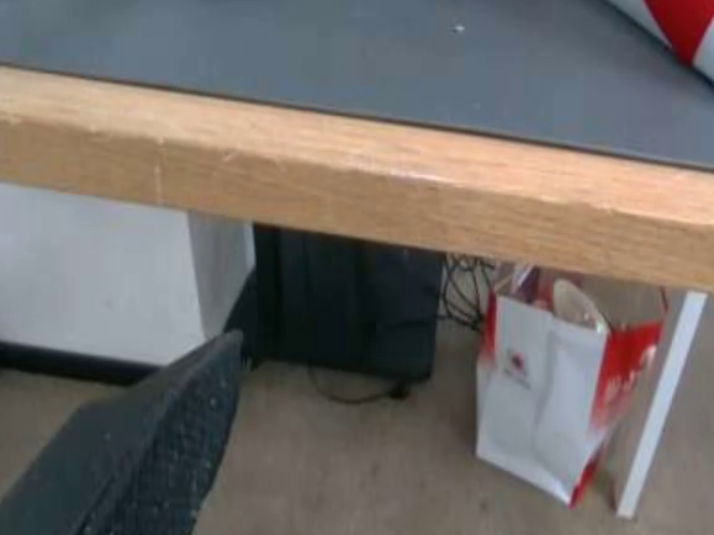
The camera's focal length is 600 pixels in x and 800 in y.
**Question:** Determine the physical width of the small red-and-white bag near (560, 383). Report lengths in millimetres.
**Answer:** 271 millimetres

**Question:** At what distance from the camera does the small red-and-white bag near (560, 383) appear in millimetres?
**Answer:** 1045 millimetres

